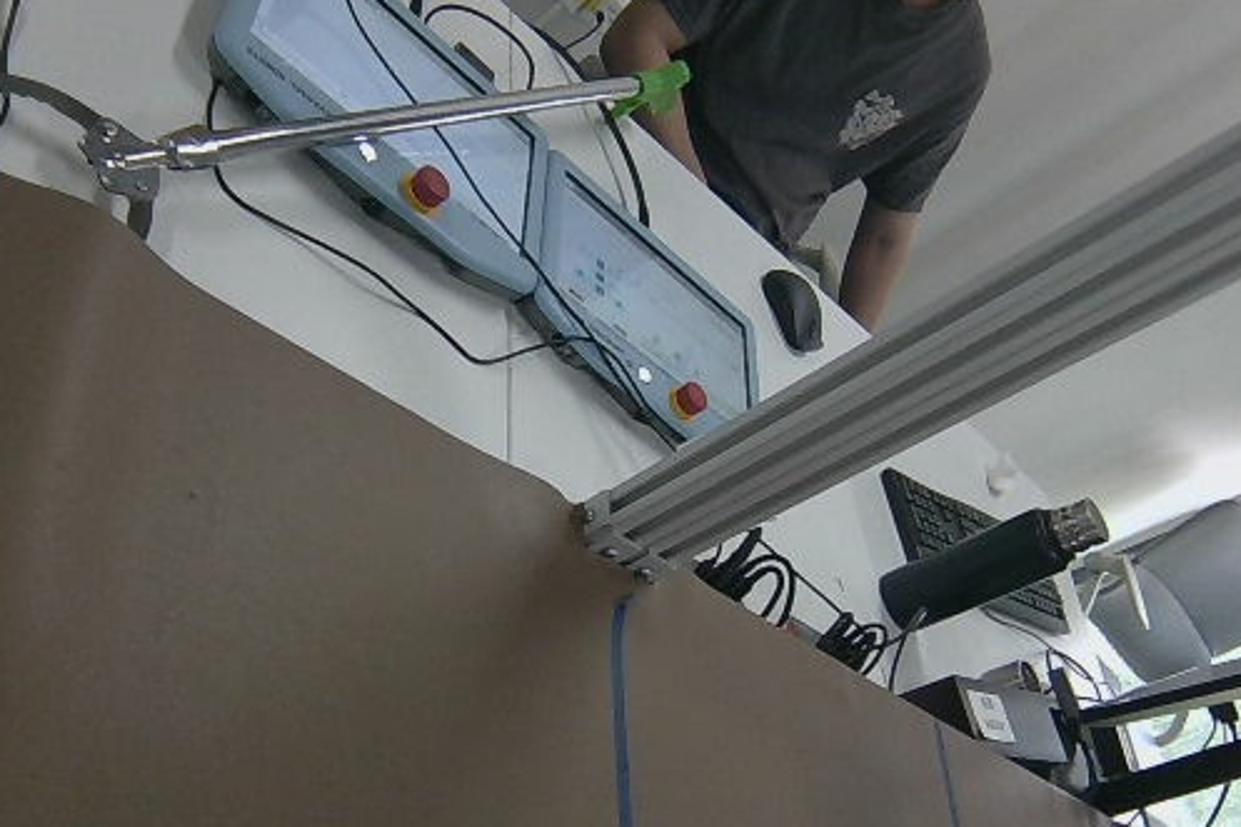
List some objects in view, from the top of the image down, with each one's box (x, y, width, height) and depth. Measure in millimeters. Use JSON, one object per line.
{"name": "silver metal clamp rod", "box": [95, 75, 547, 95], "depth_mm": 701}
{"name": "black computer mouse", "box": [762, 270, 60, 82], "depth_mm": 1349}
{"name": "black keyboard", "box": [881, 467, 190, 168], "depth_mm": 1395}
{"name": "black cylindrical bottle", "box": [879, 500, 230, 127], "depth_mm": 1153}
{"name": "black power adapter box", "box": [901, 677, 168, 95], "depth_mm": 1205}

